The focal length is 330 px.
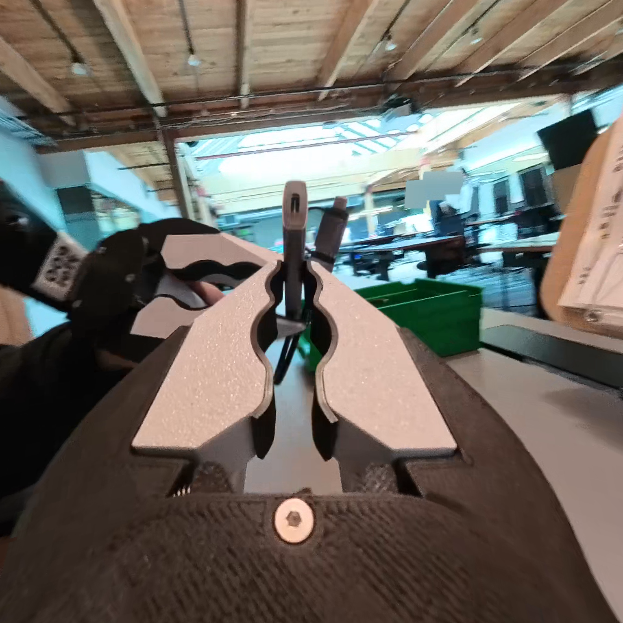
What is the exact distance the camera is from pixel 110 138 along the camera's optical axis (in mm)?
4539

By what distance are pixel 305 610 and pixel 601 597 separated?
0.04 m

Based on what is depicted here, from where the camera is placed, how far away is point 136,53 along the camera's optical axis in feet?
10.40

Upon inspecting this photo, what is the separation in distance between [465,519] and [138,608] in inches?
1.85

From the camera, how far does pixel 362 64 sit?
4.76 metres

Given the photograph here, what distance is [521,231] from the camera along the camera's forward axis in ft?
13.59

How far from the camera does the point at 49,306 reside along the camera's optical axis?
0.20m

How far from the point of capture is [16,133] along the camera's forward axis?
149.35 inches

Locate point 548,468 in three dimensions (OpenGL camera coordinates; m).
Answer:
(0.193, -0.126, -0.289)

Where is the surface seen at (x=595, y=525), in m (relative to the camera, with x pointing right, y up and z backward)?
(0.185, -0.139, -0.236)

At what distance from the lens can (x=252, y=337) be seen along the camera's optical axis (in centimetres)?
9.0

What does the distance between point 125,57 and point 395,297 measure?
4632 mm

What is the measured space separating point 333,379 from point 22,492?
1.522ft

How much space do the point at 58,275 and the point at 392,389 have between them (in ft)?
0.71

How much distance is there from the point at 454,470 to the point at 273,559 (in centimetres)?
3.6

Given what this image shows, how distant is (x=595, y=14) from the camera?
4538mm

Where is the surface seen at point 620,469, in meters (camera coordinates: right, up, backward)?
(0.239, -0.121, -0.278)

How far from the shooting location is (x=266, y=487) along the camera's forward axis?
0.31 metres
